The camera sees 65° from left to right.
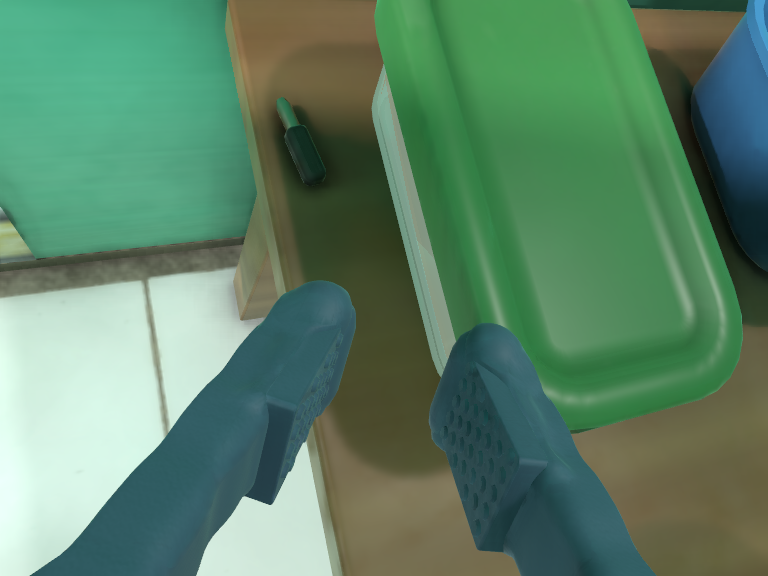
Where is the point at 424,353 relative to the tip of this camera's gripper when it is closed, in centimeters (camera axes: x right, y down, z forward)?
(1.3, 0.9, 9.8)

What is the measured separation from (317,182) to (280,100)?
0.04 meters

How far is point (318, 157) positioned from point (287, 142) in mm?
14

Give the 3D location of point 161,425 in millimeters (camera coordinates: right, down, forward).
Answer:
(-187, 116, 510)

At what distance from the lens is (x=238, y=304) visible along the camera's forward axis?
549 millimetres

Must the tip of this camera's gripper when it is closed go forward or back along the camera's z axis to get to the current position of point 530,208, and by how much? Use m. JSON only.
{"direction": "forward", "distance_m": 0.053}

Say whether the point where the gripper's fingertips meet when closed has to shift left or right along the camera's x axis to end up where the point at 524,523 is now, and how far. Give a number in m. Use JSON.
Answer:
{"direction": "right", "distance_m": 0.021}

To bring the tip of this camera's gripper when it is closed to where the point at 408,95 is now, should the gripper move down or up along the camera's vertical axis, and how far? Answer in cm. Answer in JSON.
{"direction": "up", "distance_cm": 7.6}

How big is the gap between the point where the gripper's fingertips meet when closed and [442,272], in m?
0.06

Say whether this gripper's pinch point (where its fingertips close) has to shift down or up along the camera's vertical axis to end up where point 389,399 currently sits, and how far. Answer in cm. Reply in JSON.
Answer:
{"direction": "down", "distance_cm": 2.5}

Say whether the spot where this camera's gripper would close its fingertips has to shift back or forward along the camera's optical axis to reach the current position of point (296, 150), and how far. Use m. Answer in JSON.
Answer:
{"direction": "forward", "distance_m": 0.097}

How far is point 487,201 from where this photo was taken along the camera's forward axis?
0.599ft

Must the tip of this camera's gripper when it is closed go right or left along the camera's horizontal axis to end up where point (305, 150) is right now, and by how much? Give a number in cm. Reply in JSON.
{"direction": "left", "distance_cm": 3.2}

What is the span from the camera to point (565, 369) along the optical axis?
17.5cm

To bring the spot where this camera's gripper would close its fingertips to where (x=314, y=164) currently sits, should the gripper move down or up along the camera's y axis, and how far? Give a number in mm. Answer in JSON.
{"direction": "up", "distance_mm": 63}

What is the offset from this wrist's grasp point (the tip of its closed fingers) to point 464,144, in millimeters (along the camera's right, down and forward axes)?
(22, -59, 47)

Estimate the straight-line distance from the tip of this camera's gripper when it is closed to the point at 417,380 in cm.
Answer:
9.6

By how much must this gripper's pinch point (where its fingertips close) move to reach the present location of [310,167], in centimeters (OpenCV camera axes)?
(-3.0, -6.2, 9.5)

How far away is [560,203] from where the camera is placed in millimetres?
192
